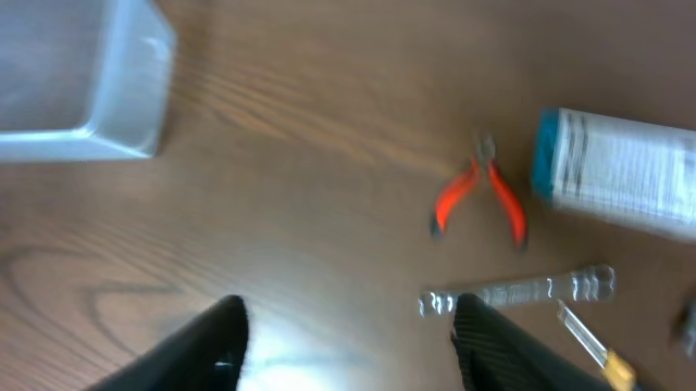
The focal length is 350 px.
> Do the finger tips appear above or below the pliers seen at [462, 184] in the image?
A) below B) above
A
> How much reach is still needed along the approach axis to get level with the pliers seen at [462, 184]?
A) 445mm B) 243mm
B
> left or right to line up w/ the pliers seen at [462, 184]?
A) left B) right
B
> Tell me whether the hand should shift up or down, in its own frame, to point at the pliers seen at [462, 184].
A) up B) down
B
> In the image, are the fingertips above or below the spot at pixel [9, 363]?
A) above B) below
A
